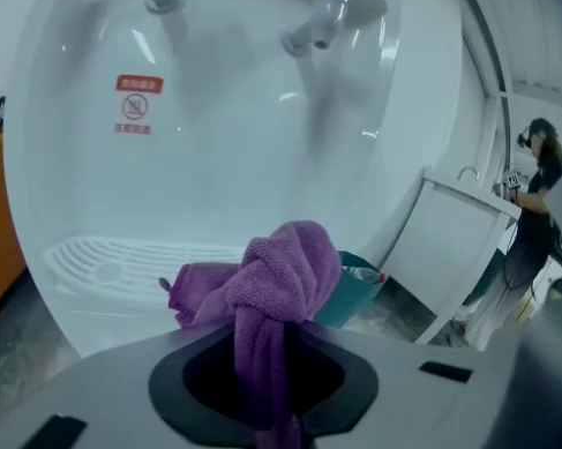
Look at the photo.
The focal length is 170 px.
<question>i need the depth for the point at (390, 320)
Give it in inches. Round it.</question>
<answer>From the lens, the point at (390, 320) is about 35 inches away.</answer>
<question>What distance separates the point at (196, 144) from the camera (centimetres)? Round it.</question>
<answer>The distance from the camera to the point at (196, 144) is 39 centimetres.</answer>
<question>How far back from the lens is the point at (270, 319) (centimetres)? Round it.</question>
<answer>Seen from the camera, the point at (270, 319) lies at a depth of 9 centimetres.</answer>
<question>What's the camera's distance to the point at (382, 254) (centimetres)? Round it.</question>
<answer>The point at (382, 254) sits 98 centimetres from the camera.</answer>
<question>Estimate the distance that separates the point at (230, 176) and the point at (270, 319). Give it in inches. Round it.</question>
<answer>The real-world distance between the point at (230, 176) and the point at (270, 319) is approximately 17 inches.</answer>
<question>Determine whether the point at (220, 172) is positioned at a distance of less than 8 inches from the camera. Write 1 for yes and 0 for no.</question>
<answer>0</answer>
